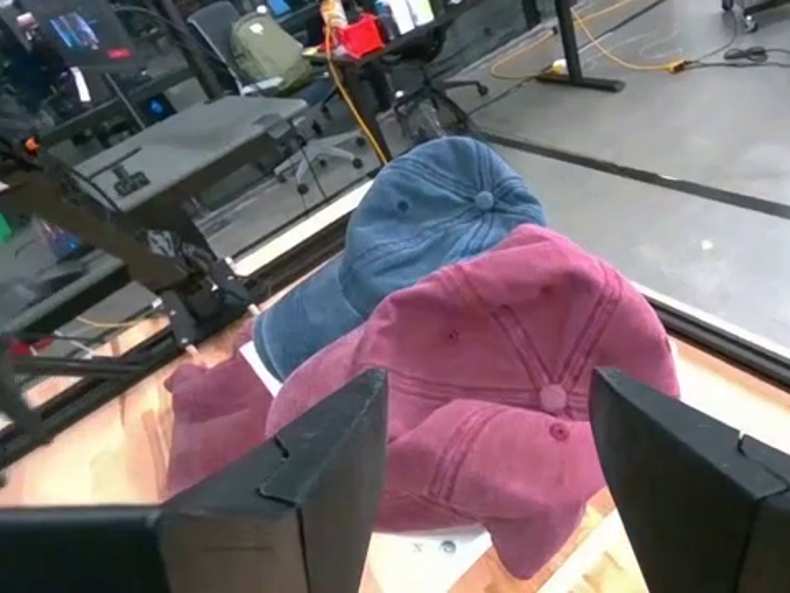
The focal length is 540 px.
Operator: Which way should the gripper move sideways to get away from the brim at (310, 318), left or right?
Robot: right
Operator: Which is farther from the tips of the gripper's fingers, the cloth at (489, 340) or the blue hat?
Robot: the blue hat
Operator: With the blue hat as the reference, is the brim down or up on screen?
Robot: down
